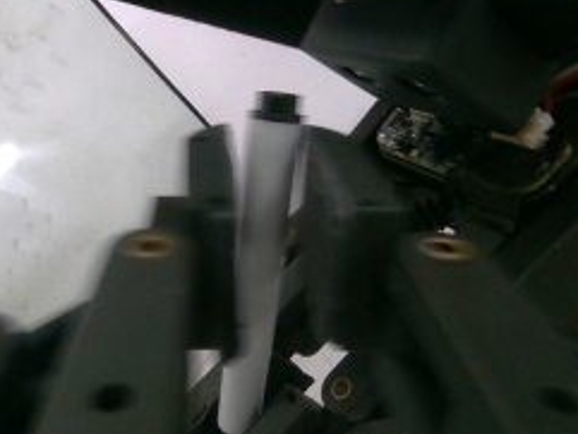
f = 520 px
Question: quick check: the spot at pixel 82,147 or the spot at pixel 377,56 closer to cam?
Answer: The spot at pixel 377,56.

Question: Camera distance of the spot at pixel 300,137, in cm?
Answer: About 10.7cm.

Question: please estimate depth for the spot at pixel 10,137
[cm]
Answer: About 20.0cm.

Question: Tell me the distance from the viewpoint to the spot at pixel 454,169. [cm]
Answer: About 11.3cm.

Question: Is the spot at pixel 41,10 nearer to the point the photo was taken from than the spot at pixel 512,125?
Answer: No.

